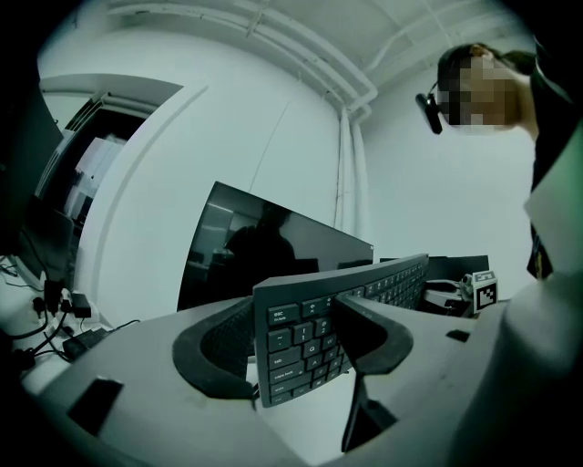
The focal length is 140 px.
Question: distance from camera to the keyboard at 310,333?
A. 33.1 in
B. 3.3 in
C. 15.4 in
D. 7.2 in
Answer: B

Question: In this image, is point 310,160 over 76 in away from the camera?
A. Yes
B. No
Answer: B

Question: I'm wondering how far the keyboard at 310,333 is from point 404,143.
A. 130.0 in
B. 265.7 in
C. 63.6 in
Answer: C

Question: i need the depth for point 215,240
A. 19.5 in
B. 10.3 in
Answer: B

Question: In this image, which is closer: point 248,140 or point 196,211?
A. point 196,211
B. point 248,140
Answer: A

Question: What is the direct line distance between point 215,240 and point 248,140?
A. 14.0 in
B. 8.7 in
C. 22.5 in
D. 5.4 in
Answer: C

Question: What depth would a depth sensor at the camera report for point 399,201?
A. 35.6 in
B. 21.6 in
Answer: A

